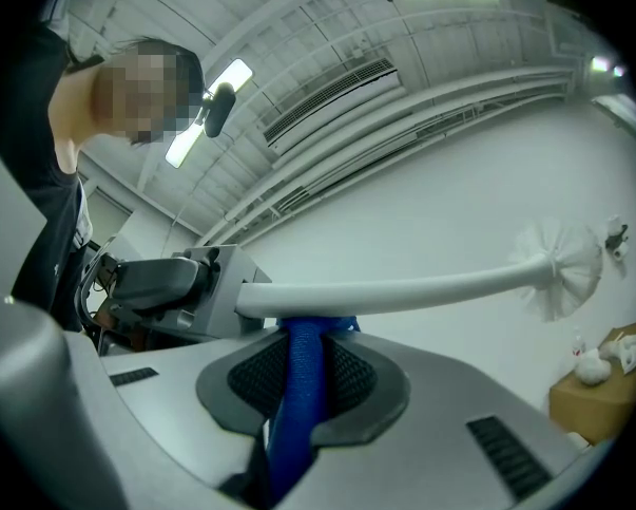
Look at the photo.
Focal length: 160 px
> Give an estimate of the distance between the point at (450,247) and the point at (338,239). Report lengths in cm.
82.4cm.
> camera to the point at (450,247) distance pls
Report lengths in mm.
809mm.
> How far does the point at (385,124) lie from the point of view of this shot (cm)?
110.6cm.
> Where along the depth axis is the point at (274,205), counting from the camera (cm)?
179.1cm.
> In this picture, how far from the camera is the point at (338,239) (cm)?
132.7cm.
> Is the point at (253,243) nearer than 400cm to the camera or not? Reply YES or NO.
YES.
